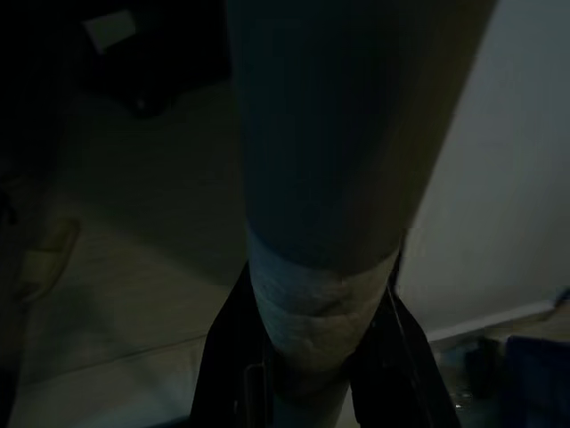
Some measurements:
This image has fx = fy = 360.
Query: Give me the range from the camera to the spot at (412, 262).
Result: The camera sees the spot at (412, 262) at a depth of 42.0 cm.
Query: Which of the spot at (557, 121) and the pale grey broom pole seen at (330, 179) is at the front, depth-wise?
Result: Of the spot at (557, 121) and the pale grey broom pole seen at (330, 179), the lower depth value goes to the pale grey broom pole seen at (330, 179).
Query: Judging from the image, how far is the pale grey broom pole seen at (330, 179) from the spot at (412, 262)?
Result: The real-world distance between the pale grey broom pole seen at (330, 179) and the spot at (412, 262) is approximately 39.9 cm.
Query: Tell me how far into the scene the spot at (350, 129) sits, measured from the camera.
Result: The camera sees the spot at (350, 129) at a depth of 4.7 cm.
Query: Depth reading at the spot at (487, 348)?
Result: The distance between the lens and the spot at (487, 348) is 70.4 cm.
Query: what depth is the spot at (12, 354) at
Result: From the lens, the spot at (12, 354) is about 86.9 cm away.
